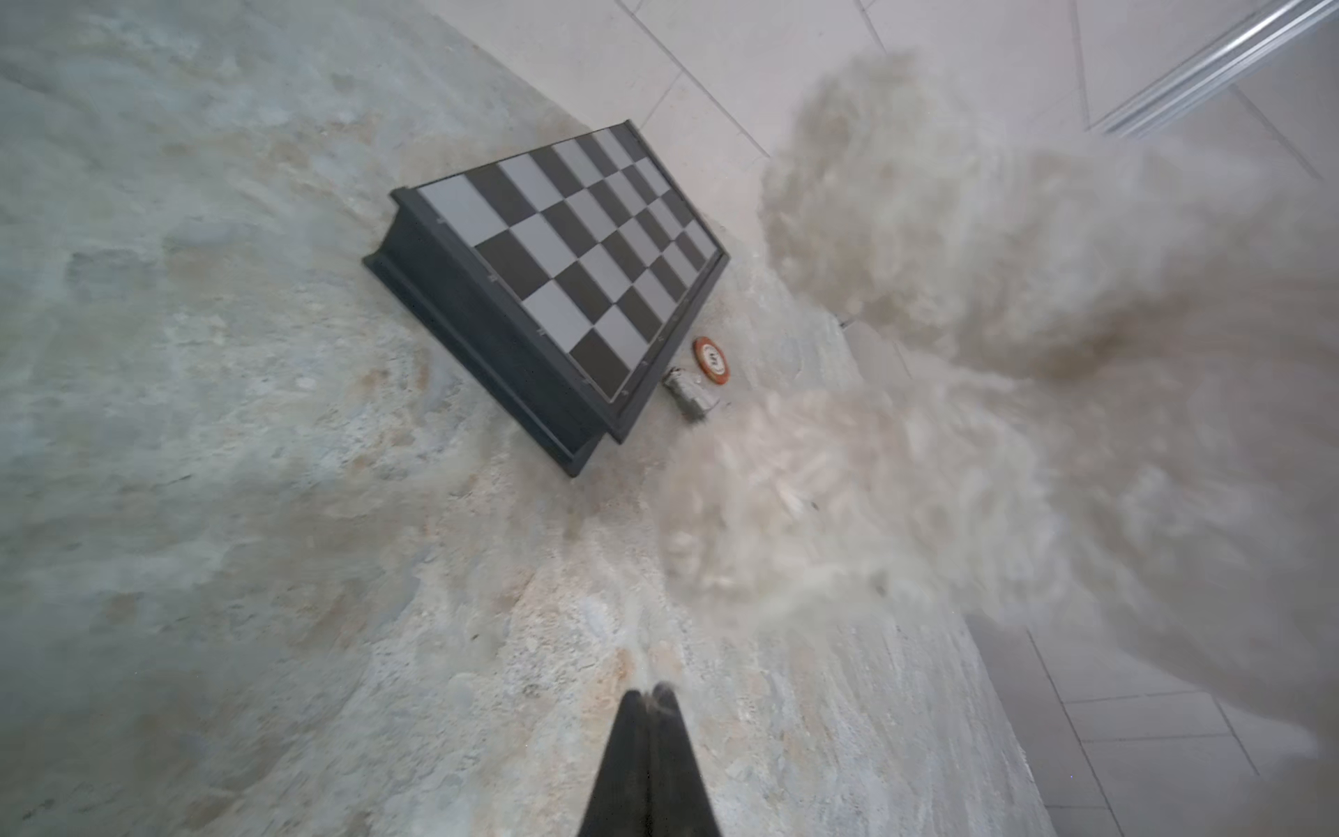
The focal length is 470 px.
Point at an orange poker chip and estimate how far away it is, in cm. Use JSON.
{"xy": [712, 358], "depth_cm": 37.3}
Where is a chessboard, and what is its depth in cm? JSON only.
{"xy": [565, 253], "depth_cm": 23.5}
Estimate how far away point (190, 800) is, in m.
0.111
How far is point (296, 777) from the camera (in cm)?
12.4
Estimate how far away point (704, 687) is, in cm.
23.6
